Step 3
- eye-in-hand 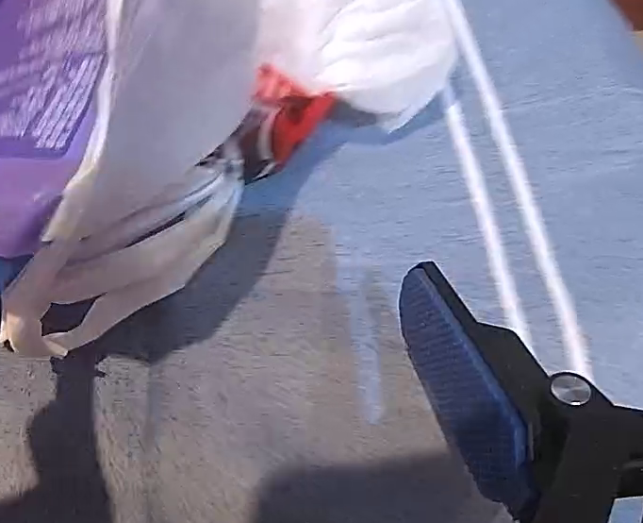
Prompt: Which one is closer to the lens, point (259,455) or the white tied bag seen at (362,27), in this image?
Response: Point (259,455).

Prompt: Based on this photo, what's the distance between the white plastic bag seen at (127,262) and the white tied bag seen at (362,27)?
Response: About 9.5 cm.

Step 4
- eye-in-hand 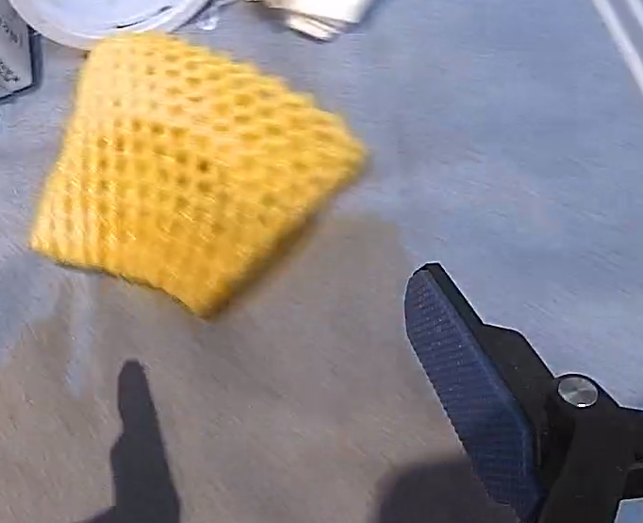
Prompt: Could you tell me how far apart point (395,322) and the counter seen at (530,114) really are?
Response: About 8.1 cm.

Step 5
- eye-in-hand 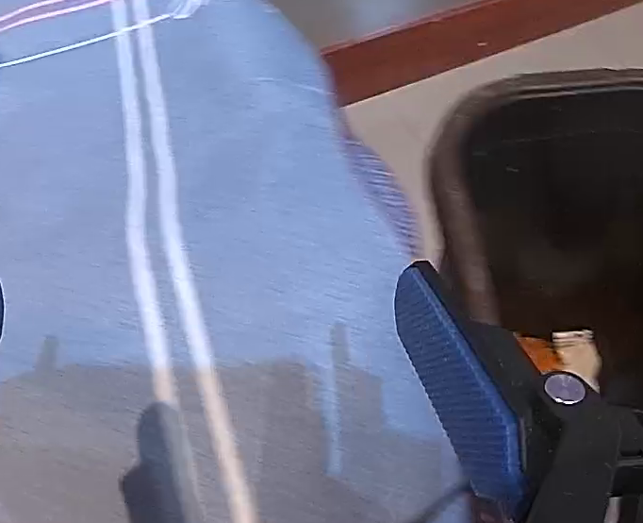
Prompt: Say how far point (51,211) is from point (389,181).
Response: About 13.9 cm.

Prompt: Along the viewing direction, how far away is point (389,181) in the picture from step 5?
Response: About 22.6 cm.

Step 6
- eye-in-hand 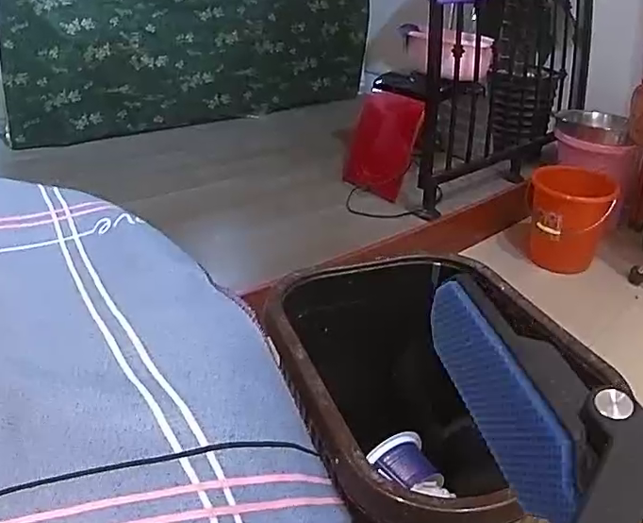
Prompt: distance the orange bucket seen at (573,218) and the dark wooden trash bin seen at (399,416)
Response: About 122.9 cm.

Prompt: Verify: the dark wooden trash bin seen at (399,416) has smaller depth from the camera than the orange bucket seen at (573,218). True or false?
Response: True.

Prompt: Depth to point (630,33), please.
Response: About 195.3 cm.

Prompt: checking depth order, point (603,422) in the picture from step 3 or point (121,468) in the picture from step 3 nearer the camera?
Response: Point (603,422) in the picture from step 3.

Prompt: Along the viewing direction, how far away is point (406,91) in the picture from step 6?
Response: About 178.8 cm.

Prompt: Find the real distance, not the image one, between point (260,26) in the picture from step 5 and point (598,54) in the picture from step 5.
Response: About 120.8 cm.

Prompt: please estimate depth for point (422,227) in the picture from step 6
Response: About 168.7 cm.

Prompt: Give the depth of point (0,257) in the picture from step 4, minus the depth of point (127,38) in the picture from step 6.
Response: -200.3 cm.

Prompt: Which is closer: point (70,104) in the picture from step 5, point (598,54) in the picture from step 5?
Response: Point (70,104) in the picture from step 5.

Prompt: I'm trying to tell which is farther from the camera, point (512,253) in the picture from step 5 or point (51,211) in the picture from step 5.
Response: Point (512,253) in the picture from step 5.

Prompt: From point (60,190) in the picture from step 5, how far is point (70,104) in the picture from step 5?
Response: About 6.1 cm.

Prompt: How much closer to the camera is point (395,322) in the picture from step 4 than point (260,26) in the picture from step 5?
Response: 12.9 cm.

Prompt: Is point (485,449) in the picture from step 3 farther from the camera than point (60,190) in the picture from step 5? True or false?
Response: False.

